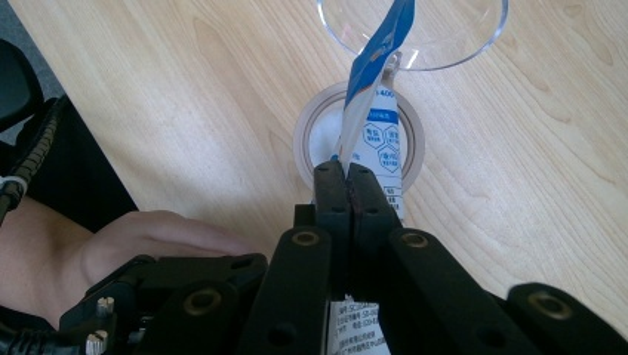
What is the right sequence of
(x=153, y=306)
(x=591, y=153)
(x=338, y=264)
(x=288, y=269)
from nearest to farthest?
1. (x=288, y=269)
2. (x=338, y=264)
3. (x=153, y=306)
4. (x=591, y=153)

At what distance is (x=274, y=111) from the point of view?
28.8 centimetres

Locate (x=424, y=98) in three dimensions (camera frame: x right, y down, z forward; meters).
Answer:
(0.097, -0.069, 0.282)

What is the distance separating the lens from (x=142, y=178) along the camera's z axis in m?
0.291

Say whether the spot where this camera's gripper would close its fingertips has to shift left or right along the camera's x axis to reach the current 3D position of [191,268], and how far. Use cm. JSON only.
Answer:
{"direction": "left", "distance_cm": 6.3}

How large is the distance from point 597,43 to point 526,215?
0.160 metres

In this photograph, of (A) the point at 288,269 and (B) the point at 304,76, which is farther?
(B) the point at 304,76

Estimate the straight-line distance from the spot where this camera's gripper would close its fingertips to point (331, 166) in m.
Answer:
0.017

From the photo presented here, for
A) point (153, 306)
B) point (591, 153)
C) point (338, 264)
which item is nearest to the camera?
point (338, 264)

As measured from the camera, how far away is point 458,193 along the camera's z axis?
0.280m

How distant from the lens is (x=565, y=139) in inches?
10.89

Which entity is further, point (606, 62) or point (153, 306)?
point (606, 62)

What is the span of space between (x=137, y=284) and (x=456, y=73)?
0.929ft

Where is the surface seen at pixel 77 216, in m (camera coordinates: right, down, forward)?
(-0.236, 0.040, 0.320)

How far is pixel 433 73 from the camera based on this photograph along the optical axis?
0.926 ft

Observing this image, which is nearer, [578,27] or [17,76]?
[578,27]

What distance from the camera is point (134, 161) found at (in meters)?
0.292

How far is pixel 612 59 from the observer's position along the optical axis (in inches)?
10.85

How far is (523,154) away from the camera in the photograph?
27.8cm

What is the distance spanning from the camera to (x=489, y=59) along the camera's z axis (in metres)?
0.280

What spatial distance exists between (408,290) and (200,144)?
261mm

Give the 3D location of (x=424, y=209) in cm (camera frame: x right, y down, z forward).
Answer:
(9.7, 2.8, 28.1)

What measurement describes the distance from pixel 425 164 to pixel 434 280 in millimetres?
235

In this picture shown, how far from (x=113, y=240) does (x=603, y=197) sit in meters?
0.374

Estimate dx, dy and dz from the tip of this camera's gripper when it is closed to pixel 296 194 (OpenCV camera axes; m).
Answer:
(-0.023, 0.009, 0.173)

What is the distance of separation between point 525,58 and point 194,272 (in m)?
0.311

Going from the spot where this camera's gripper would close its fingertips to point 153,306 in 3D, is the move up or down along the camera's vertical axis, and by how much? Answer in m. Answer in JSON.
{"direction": "down", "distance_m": 0.047}
